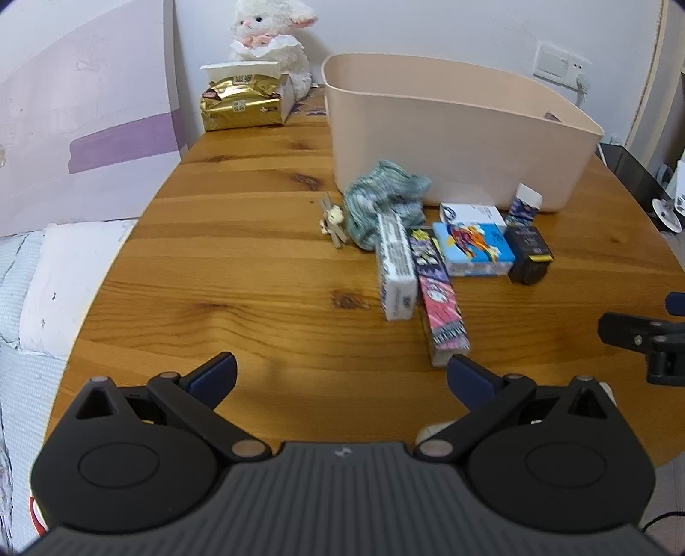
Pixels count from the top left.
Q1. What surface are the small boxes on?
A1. A wooden tabletop

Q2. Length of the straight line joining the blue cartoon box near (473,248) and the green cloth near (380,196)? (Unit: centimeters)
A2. 8.6

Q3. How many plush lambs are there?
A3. There is one plush lamb.

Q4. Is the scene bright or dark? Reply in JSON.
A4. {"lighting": "bright"}

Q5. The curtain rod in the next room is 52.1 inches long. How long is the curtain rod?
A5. The curtain rod is 52.1 inches long.

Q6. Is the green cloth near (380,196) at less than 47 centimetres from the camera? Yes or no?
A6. Yes.

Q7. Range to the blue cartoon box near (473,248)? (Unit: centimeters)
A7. 24.2

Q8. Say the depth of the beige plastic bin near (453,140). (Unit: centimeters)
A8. 23.6

